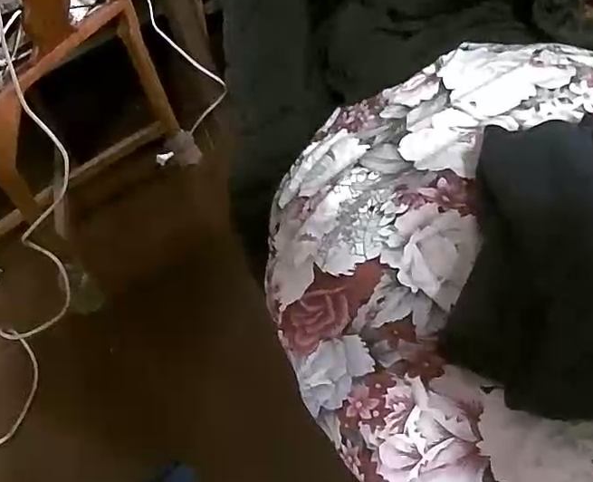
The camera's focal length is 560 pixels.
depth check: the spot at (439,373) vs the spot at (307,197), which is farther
the spot at (307,197)

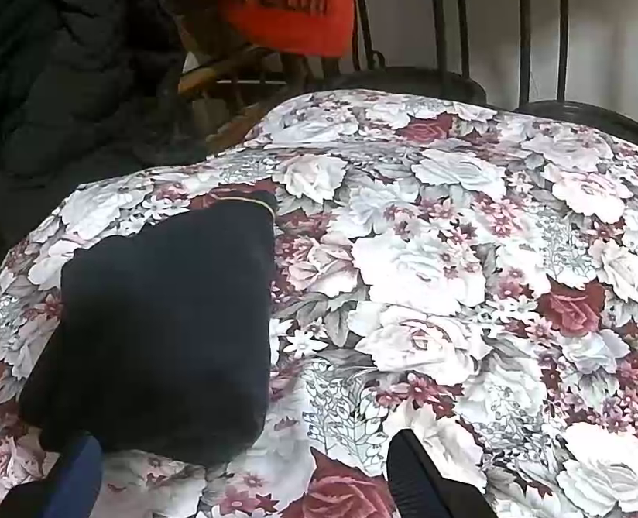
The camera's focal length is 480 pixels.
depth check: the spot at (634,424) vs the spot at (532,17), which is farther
the spot at (532,17)

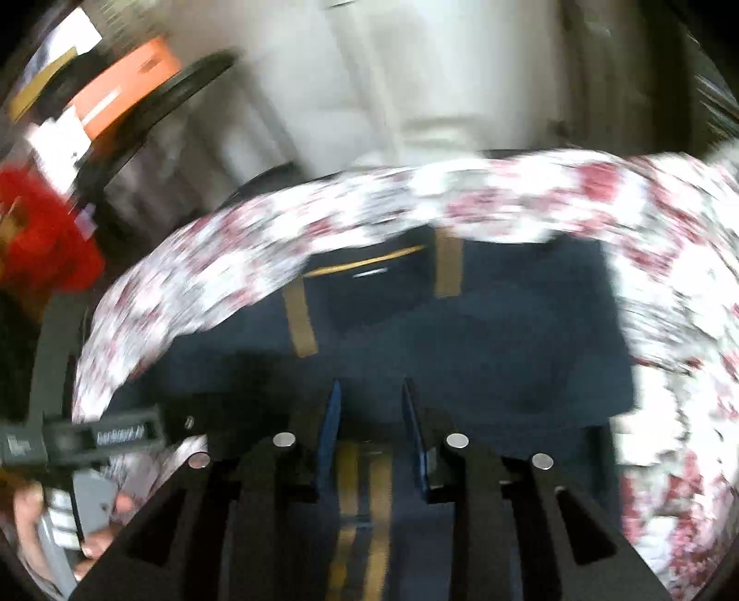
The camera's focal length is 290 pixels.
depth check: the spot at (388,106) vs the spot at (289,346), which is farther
the spot at (388,106)

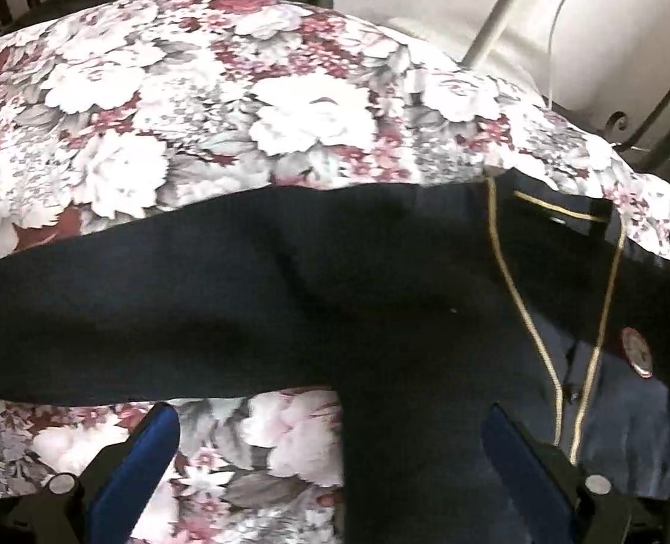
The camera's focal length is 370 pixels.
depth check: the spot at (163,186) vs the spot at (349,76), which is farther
the spot at (349,76)

